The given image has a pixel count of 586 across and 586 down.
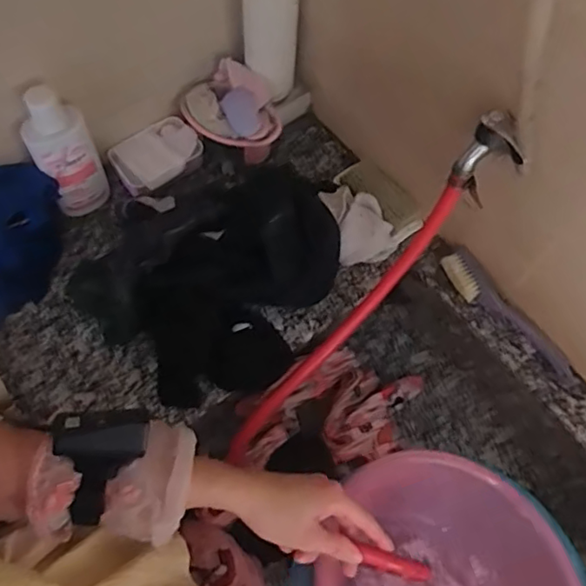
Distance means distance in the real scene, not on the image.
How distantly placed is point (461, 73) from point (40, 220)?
640 mm

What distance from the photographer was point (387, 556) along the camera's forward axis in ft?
1.801

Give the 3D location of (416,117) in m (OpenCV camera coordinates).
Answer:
(0.194, -0.278, 0.933)

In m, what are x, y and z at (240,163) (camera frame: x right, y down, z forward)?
(-0.084, -0.205, 0.918)

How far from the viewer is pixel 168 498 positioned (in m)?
0.466

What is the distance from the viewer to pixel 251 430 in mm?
710

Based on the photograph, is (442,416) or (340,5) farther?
(442,416)

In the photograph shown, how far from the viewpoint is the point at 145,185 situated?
80.6cm

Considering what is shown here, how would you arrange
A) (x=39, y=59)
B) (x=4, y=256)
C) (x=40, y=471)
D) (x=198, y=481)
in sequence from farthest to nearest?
1. (x=4, y=256)
2. (x=39, y=59)
3. (x=198, y=481)
4. (x=40, y=471)

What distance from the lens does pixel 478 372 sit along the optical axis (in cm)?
90.7

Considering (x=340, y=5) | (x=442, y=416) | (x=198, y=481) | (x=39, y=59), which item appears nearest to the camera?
(x=198, y=481)

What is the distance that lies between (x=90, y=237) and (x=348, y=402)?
0.443m

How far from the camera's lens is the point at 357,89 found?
902mm

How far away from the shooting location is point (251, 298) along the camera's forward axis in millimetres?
733

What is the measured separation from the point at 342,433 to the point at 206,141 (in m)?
0.472

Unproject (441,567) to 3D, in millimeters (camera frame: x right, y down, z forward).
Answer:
(166, 309, 683)

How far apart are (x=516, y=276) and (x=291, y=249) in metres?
0.286

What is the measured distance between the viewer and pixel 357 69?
0.881 m

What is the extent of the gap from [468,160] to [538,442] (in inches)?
18.63

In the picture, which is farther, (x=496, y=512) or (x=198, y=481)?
(x=496, y=512)

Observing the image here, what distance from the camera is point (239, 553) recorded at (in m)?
0.759

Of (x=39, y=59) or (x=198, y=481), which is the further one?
(x=39, y=59)

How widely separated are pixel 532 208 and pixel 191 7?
1.653 feet
